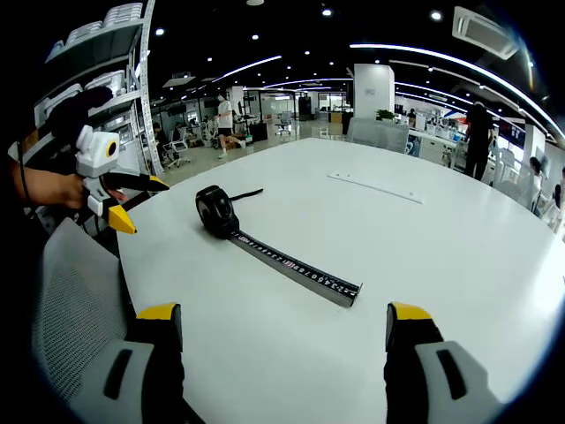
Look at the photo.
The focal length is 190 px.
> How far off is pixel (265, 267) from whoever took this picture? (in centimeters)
26.7
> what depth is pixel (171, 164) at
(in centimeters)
367.8
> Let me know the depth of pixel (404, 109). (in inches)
171.8
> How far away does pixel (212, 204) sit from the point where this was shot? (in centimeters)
30.0
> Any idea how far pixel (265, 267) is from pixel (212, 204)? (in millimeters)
138
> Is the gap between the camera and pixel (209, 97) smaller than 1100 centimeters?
yep
